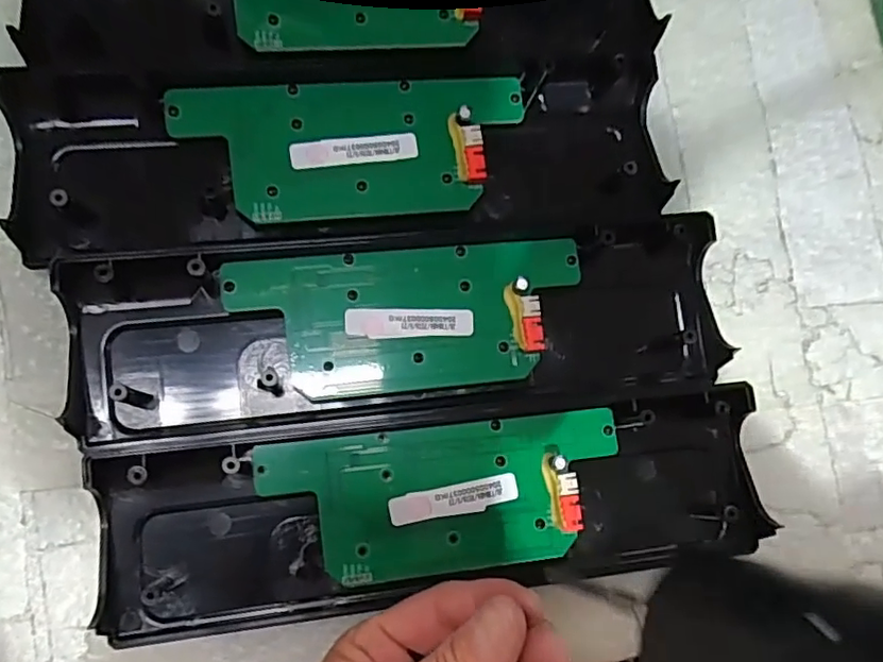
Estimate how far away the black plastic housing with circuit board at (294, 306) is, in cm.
23.6
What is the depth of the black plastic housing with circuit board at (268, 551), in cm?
23.1
